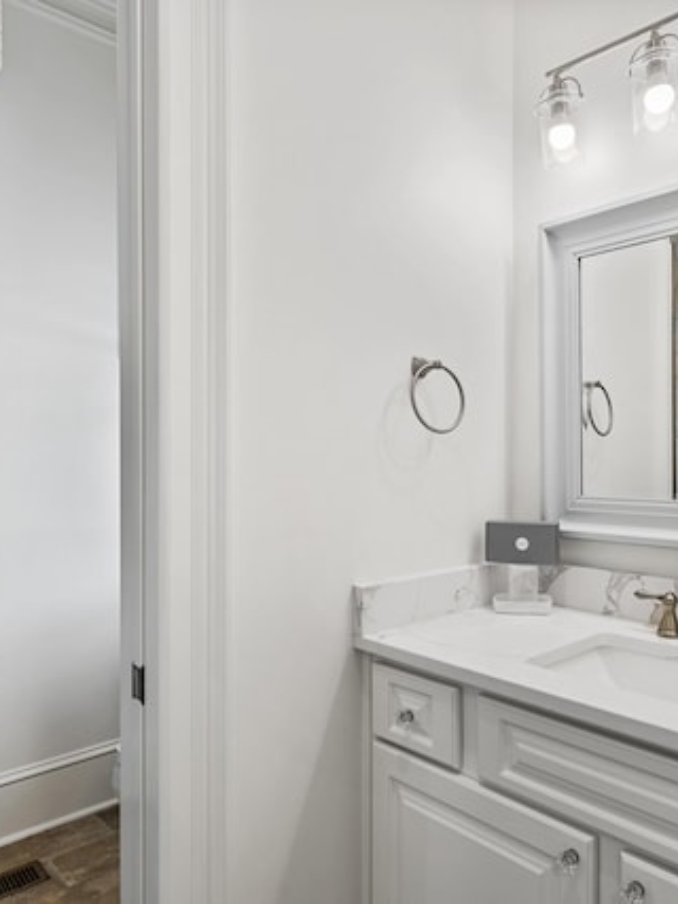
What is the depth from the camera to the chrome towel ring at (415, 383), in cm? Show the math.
Opposite edges: (437, 359), (437, 435)
Real size parallel to the image plane ≈ 17.4 cm
Size in the image = 435 - 359 = 76 px
Focal length ≈ 660 px
Depth = focal length × real size / size in the image = 660 × 17.4 / 76 = 151.1 cm
